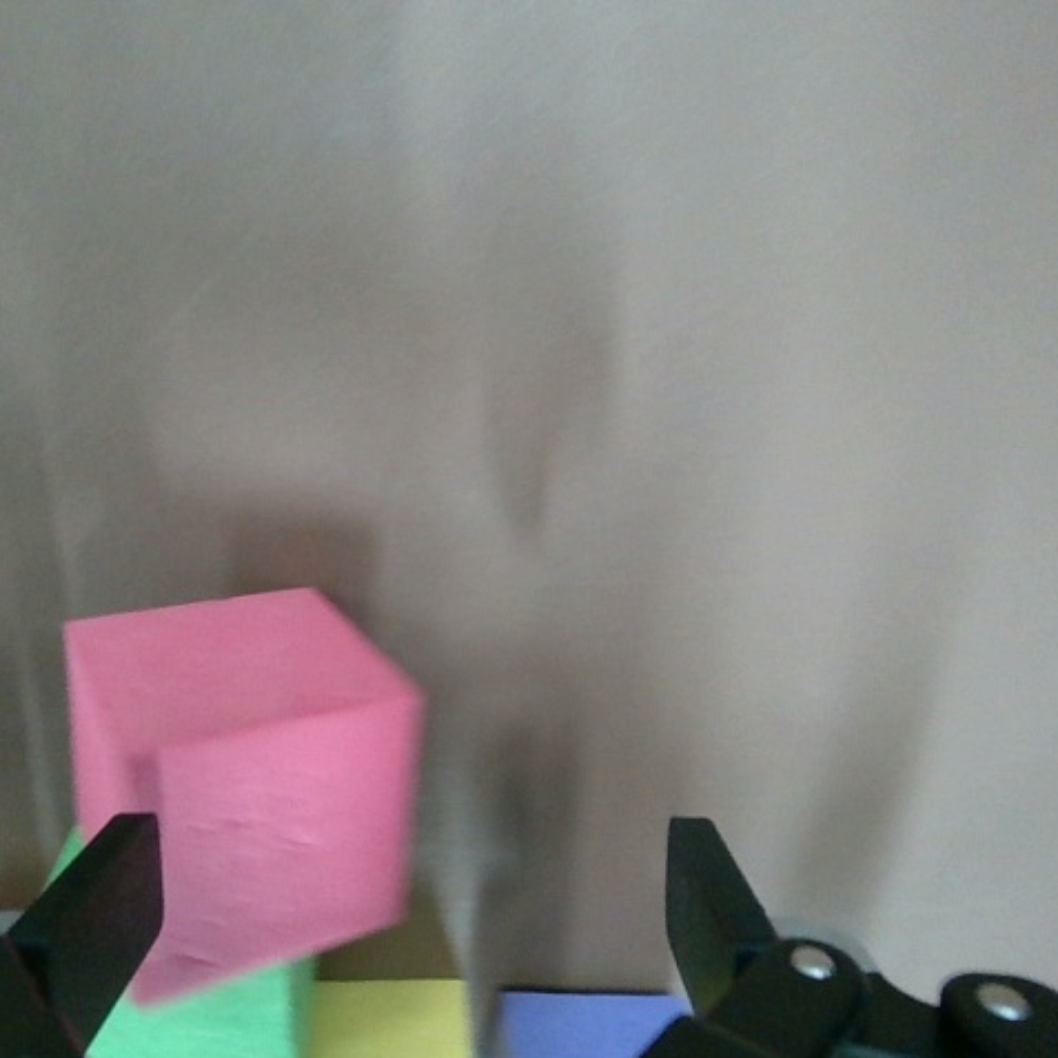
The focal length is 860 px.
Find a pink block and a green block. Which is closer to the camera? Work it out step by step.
Pink block: at (247, 719), depth ≈ 16.2 cm
Green block: at (251, 1019), depth ≈ 19.4 cm
Compare the depths: 16.2 < 19.4
Closer: pink block
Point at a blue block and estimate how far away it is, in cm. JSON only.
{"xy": [546, 1025], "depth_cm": 27.7}
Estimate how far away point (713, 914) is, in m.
0.120
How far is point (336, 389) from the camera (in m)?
0.207
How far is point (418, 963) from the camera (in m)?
0.266
